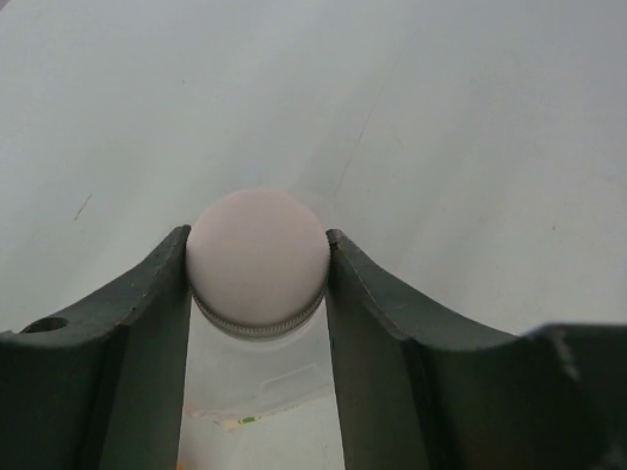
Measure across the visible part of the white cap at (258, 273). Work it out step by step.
True size ≈ 4.3 cm
Edge pixels: (258, 189), (258, 336)
Size in pixels = 336 - 189 = 147 px
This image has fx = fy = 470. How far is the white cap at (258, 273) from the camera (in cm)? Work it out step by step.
Depth = focal length * true size / size in pixels = 470 * 4.3 / 147 = 13.7 cm
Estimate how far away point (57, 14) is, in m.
0.502
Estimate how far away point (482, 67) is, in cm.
39.3
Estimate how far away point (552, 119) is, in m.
0.364
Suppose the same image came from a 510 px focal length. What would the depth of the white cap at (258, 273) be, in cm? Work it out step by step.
Depth = focal length * true size / size in pixels = 510 * 4.3 / 147 = 14.9 cm
